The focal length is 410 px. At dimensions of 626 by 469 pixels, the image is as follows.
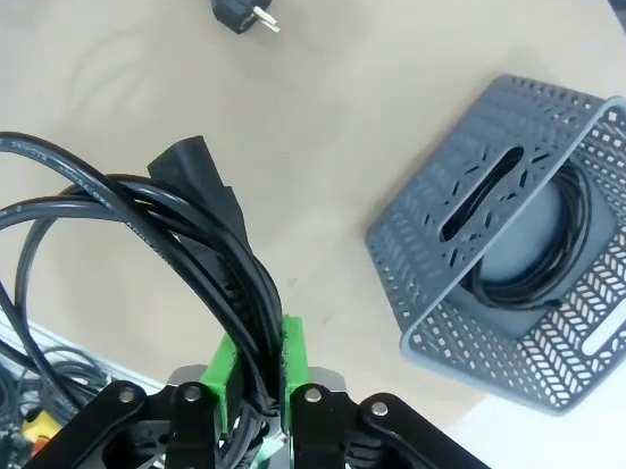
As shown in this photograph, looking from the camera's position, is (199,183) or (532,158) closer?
(199,183)

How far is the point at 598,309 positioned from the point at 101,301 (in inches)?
21.14

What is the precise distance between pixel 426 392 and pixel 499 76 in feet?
1.279

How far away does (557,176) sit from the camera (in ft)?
1.117

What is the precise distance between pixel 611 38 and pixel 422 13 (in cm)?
21.4

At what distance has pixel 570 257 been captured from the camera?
15.04 inches

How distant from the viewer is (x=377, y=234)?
344mm

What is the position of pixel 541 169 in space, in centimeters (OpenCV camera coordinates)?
(13.4, -3.8, 21.6)

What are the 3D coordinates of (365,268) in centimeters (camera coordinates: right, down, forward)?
(4.8, 3.1, 37.8)

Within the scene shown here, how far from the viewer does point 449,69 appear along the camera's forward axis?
296 millimetres

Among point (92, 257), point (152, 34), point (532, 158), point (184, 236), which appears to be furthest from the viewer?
point (92, 257)

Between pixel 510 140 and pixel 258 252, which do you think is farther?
pixel 258 252

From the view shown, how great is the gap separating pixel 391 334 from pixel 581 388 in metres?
0.236

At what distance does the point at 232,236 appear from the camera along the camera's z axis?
0.125 meters

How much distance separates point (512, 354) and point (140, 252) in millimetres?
406

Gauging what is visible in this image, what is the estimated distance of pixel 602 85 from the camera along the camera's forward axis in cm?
32.1

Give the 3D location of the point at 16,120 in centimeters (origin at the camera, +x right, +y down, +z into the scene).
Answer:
(-23.0, -8.7, 25.4)

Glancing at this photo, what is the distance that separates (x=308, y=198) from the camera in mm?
332

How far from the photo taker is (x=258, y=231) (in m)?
0.340

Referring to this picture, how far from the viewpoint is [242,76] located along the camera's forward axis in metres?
0.275

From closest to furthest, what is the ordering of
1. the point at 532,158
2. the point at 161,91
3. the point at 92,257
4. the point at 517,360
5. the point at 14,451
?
the point at 532,158 → the point at 161,91 → the point at 92,257 → the point at 517,360 → the point at 14,451

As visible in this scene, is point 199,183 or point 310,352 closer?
point 199,183

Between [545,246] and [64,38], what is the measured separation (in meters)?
0.490
